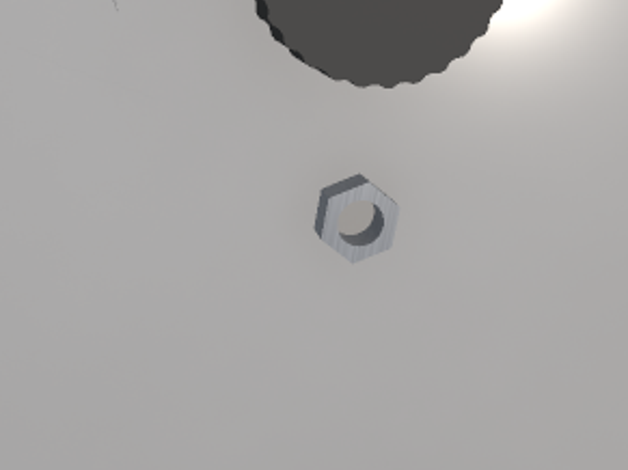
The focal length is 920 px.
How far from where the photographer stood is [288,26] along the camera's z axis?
0.570ft

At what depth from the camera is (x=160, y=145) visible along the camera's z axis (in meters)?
0.19

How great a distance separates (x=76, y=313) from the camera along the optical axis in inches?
7.89

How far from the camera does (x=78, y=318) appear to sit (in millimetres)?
201

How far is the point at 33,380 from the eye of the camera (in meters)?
0.20

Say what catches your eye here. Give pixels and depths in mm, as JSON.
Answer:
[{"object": "nut", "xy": [363, 240], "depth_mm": 203}]

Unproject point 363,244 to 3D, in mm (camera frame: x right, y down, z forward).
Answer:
(11, 2, 200)

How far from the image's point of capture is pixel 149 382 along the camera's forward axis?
0.21 metres

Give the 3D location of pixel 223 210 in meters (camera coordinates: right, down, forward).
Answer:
(-0.020, -0.005, 0.200)

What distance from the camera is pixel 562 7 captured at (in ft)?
0.66

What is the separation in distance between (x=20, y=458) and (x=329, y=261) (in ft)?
0.28

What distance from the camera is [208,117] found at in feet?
0.64
